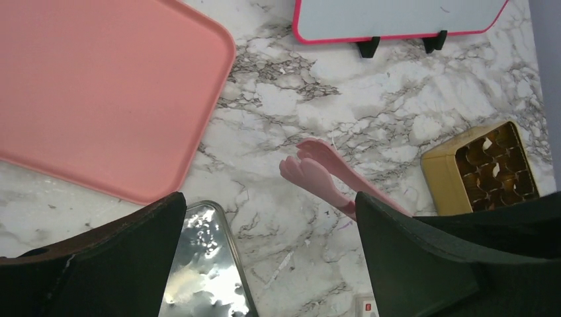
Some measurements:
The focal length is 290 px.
**If the gripper moves 430 mm in the direction it points, is it still short of the pink tray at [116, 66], or not? True or false?**
False.

**Give me the side offset to the whiteboard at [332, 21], measured from the fingertips. In millimeters, please. Answer in a sentence.**
With respect to the gripper tips, the lateral displacement of the whiteboard is 72 mm to the right.

**In this picture, the pink tray is left of the gripper or right? Answer in a sentence.**
With respect to the fingers, the pink tray is located on the left.

**Please estimate how far the whiteboard lies ahead of the gripper tips along its pointing axis. In millimeters, please. Answer in a sentence.**
The approach depth from the fingertips to the whiteboard is about 288 mm.

